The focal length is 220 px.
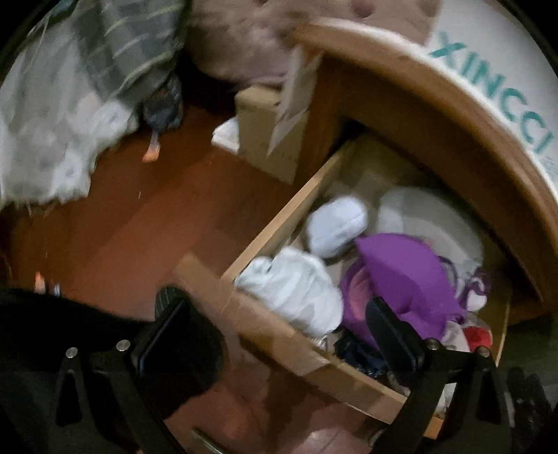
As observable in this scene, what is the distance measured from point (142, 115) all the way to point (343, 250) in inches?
37.69

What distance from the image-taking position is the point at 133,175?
0.621 meters

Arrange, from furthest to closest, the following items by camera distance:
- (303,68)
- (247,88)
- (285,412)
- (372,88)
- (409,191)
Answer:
1. (247,88)
2. (285,412)
3. (409,191)
4. (303,68)
5. (372,88)

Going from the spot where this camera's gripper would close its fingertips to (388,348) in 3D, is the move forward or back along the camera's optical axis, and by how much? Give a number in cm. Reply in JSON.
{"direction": "back", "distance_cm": 5.4}

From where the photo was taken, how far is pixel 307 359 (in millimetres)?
99

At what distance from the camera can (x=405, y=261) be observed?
6.84 inches

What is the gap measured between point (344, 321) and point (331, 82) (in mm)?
232

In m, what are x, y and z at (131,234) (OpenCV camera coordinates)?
(-0.430, -0.009, 0.525)

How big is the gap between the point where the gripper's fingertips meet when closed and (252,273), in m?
0.044

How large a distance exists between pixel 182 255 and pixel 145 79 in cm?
60.7

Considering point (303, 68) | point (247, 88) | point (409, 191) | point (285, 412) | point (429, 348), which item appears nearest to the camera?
point (429, 348)

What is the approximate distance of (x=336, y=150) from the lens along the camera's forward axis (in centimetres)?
26.4

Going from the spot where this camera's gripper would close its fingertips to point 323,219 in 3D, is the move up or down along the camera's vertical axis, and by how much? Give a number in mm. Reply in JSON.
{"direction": "up", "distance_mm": 53}

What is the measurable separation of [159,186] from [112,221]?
0.655 ft

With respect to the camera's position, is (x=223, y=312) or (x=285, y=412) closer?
(x=223, y=312)

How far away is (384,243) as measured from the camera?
0.626 ft

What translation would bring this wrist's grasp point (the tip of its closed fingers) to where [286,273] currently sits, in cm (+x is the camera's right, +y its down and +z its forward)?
(0.7, -0.7, 3.6)

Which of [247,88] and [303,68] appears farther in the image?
[247,88]

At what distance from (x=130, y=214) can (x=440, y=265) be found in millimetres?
739

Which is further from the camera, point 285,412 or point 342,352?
point 285,412

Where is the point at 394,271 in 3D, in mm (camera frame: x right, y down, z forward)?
(102, 30, 168)

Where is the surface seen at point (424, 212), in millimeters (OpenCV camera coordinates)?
(190, -32, 233)

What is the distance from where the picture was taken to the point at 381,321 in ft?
0.283

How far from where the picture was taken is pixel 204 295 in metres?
0.108

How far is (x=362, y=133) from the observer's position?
0.275m

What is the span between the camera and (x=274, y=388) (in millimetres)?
397
